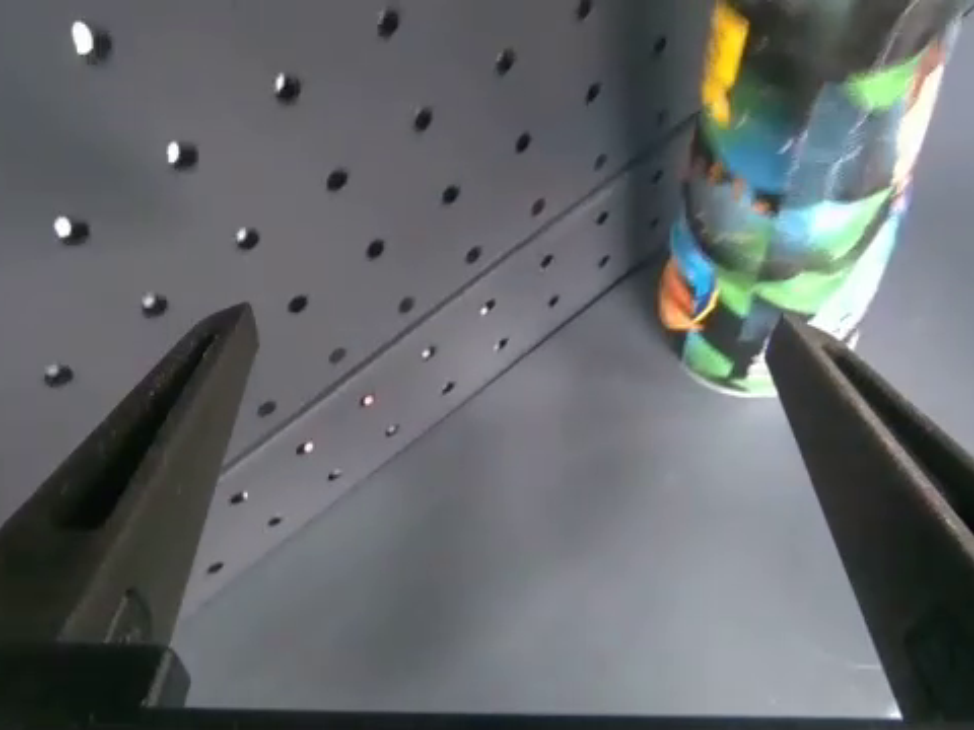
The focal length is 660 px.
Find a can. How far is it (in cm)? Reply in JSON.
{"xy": [820, 71], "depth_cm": 13.8}
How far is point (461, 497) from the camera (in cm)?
22.5
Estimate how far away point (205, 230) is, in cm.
14.0
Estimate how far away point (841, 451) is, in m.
0.102
